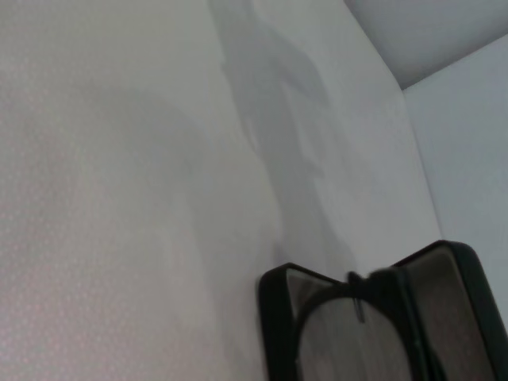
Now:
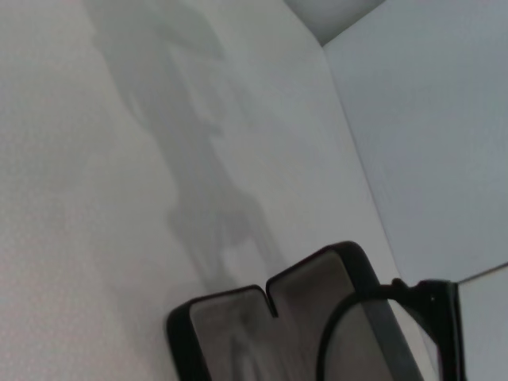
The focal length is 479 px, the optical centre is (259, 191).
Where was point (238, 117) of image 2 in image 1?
[329, 126]
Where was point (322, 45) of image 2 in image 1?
[402, 89]
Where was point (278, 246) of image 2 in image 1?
[354, 257]
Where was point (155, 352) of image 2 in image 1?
[246, 312]
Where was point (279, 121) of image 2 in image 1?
[362, 143]
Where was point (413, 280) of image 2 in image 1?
hidden
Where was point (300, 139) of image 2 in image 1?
[378, 166]
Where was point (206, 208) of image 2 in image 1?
[297, 196]
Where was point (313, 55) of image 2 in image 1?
[393, 96]
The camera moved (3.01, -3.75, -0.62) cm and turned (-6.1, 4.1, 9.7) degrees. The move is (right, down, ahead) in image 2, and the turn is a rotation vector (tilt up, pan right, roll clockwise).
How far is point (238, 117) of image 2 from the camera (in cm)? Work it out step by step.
Match in image 1: (329, 126)
Lens distortion: small
Without the rotation = (329, 126) rotated by (6.1, -4.1, -9.7) degrees = (279, 66)
Parallax in y = 66 - 117 = -51 px
Pixels from centre = 66 - 191 = -125 px
Depth = (focal length * move down - pixels from centre * move ahead) / parallax = (479 * (-3.75) - (-125) * (-0.62)) / (-51) = (-1796.25 - 77.5) / (-51) = -1873.75 / (-51) = 36.7 cm
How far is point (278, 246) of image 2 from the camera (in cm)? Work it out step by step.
Match in image 1: (354, 257)
Lens distortion: small
Without the rotation = (354, 257) rotated by (6.1, -4.1, -9.7) degrees = (324, 192)
Parallax in y = 192 - 246 = -54 px
Pixels from centre = 192 - 191 = 1 px
Depth = (focal length * move down - pixels from centre * move ahead) / parallax = (479 * (-3.75) - 1 * (-0.62)) / (-54) = (-1796.25 - (-0.62)) / (-54) = -1795.63 / (-54) = 33.3 cm
